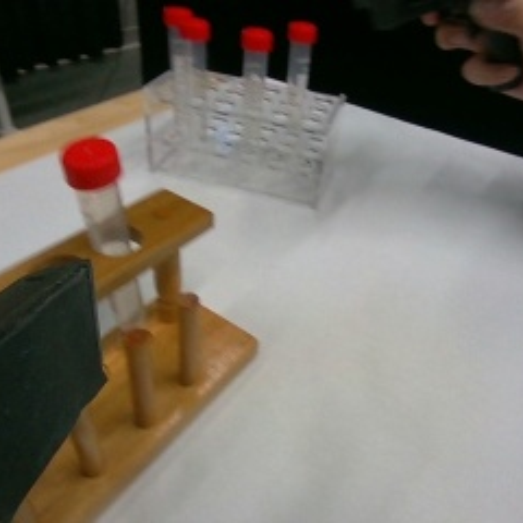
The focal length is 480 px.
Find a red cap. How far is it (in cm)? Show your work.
Location: (90, 157)
Edges: (64, 170), (119, 157)
Size in pixels = √((119 - 64)² + (170 - 157)²) = 57 px
Actual size ≈ 2.0 cm
Depth = focal length × actual size / size in pixels = 480 × 2.0 / 57 = 16.8 cm
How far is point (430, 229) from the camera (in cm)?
39.6
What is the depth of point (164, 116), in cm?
38.9
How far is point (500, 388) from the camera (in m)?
0.27
